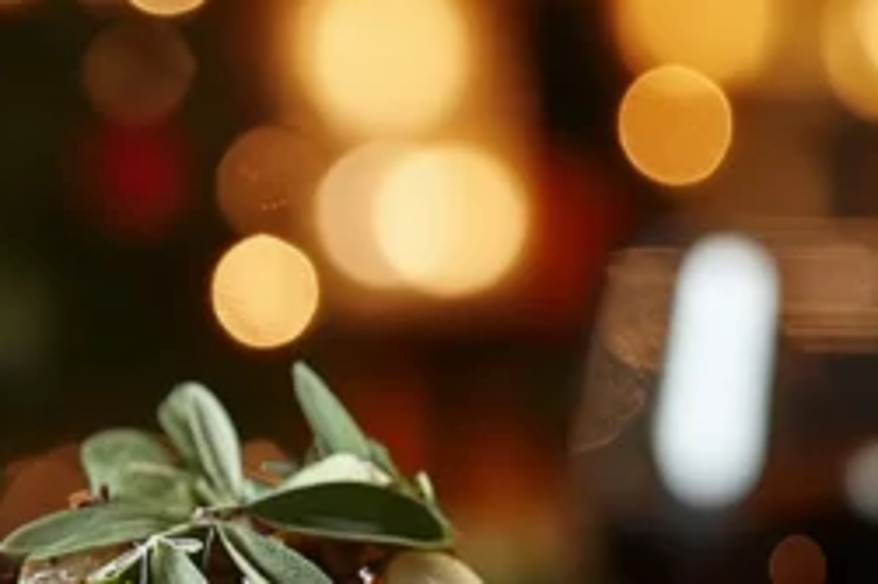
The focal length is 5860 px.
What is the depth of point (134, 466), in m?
0.906
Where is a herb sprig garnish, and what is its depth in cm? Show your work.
Position in the image: (232, 519)
Opposite edges: (5, 547), (435, 505)
Span in the image = sqrt((435 - 5)^2 + (547 - 505)^2) = 432 px
True span ≈ 6.5 cm
Depth = focal length * true span / span in the image = 5860 * 6.5 / 432 = 88.2 cm
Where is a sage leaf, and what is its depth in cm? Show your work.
Position in the image: (358, 515)
Opposite edges: (257, 505), (452, 529)
Span in the image = sqrt((452 - 257)^2 + (529 - 505)^2) = 196 px
True span ≈ 3.0 cm
Depth = focal length * true span / span in the image = 5860 * 3.0 / 196 = 89.7 cm
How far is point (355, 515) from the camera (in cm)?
88.3
